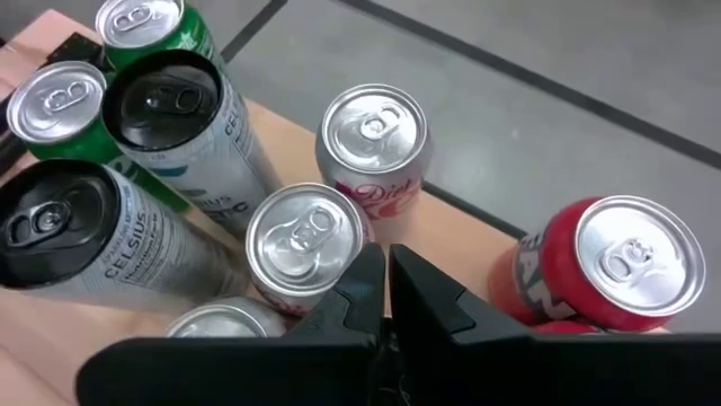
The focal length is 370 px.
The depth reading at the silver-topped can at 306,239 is 7 in.
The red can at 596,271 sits 6 in from the camera.
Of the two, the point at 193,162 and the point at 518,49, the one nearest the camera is the point at 193,162.
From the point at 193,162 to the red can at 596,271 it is 7 in.
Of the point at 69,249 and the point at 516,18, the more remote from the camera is the point at 516,18.
